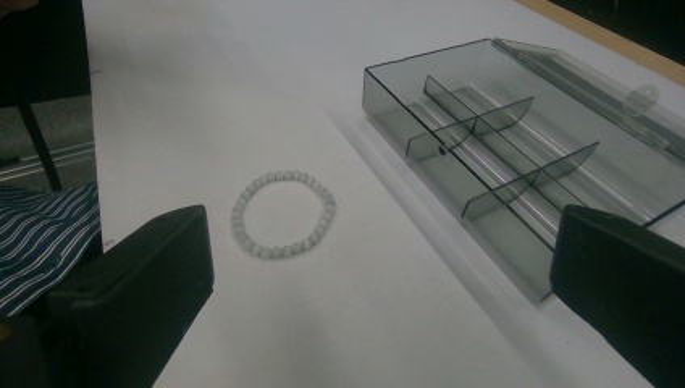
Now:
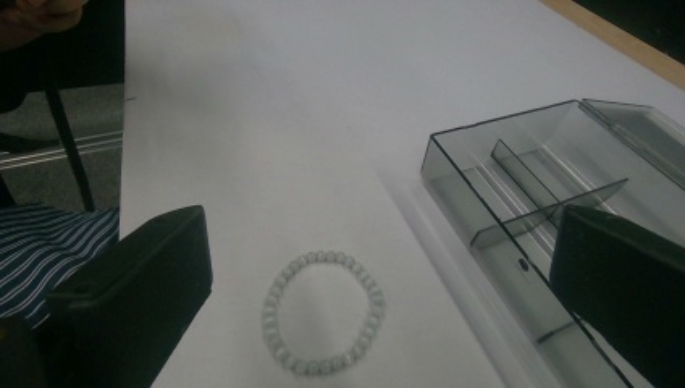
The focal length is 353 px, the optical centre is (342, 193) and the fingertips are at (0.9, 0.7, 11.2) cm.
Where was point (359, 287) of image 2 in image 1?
[313, 195]
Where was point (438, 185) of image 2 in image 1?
[381, 117]
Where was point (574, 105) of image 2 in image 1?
[488, 43]
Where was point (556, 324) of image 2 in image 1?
[483, 208]
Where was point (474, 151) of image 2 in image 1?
[407, 85]
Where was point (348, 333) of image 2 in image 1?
[305, 227]
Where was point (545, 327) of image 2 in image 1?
[472, 210]
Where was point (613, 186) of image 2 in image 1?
[521, 104]
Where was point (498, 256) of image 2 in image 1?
[432, 165]
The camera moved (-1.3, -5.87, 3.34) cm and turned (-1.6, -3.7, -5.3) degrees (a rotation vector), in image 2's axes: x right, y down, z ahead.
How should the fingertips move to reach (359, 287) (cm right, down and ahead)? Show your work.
Match in image 1: (313, 195)
Lens distortion: small
Corrected for the turn = (313, 195) rotated by (1.6, 3.7, 5.3) degrees = (336, 184)
Shift in y = 184 - 287 = -103 px
Pixels from centre = 184 - 193 = -9 px
Depth = (focal length * move down - pixels from centre * move ahead) / shift = (353 * (-5.87) - (-9) * 3.34) / (-103) = (-2072.11 - (-30.06)) / (-103) = -2042.05 / (-103) = 19.8 cm
Right of the camera = (x - centre x) * depth / focal length = (359 - 342) * 19.8 / 353 = 1.0 cm
Down from the camera = (y - centre y) * depth / focal length = (287 - 193) * 19.8 / 353 = 5.3 cm
Offset = (right, down, depth) - fingertips = (1.0, 5.3, 19.8) - (0.9, 0.7, 11.2) = (0.1, 4.6, 8.6) cm
Between the fingers? no
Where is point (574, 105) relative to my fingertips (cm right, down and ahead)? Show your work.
Match in image 1: (488, 43)
Lens distortion: small
Corrected for the turn = (488, 43) rotated by (1.6, 3.7, 5.3) degrees = (532, 42)
Shift in y = 42 - 105 = -63 px
Pixels from centre = 42 - 193 = -151 px
Depth = (focal length * move down - pixels from centre * move ahead) / shift = (353 * (-5.87) - (-151) * 3.34) / (-63) = (-2072.11 - (-504.34)) / (-63) = -1567.77 / (-63) = 24.9 cm
Right of the camera ~ 16.6 cm
Down from the camera ~ -6.3 cm
Offset = (right, down, depth) - fingertips = (16.6, -6.3, 24.9) - (0.9, 0.7, 11.2) = (15.7, -7.0, 13.7) cm
Between the fingers? no
